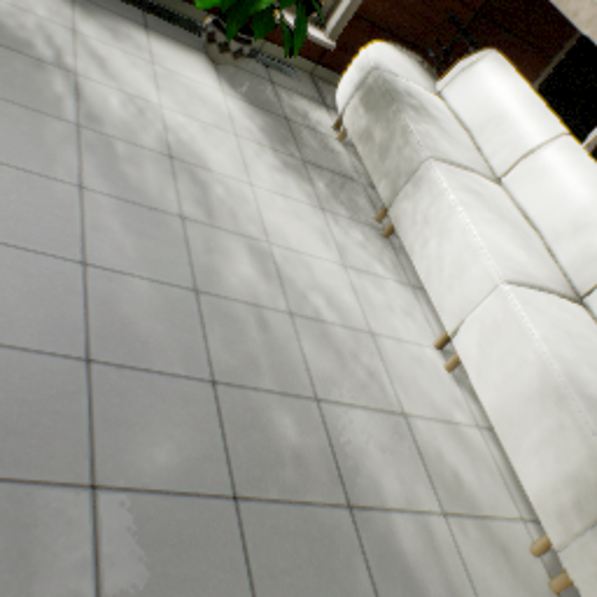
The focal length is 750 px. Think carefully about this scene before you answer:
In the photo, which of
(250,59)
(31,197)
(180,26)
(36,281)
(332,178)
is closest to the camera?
(36,281)

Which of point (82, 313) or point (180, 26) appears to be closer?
point (82, 313)

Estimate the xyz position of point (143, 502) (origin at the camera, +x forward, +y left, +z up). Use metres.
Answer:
(2.46, 0.48, -0.63)

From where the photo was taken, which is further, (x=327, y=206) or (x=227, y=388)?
(x=327, y=206)

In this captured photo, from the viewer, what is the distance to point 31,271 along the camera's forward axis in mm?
2870

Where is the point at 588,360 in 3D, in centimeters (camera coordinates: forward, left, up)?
(346, -137, -28)

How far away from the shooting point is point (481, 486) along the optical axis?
11.3 ft

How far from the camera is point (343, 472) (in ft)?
9.96

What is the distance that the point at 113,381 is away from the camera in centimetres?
272

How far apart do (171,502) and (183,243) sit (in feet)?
4.44

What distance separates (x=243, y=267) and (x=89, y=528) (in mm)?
1606

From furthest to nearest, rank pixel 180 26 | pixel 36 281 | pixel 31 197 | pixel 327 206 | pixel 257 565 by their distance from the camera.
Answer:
pixel 180 26 > pixel 327 206 > pixel 31 197 > pixel 36 281 > pixel 257 565

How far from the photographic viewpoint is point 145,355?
2.89m

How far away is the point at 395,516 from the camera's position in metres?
3.02

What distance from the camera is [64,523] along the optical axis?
7.44ft

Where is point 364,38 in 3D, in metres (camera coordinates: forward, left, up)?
(5.93, -0.55, 2.15)

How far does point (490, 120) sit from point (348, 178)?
1.04 metres

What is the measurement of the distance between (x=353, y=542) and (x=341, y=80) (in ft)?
12.3

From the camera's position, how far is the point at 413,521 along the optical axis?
120 inches

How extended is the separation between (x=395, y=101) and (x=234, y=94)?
3.56 ft

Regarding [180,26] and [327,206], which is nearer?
[327,206]

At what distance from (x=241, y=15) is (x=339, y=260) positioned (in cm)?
176

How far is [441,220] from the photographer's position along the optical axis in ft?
13.6
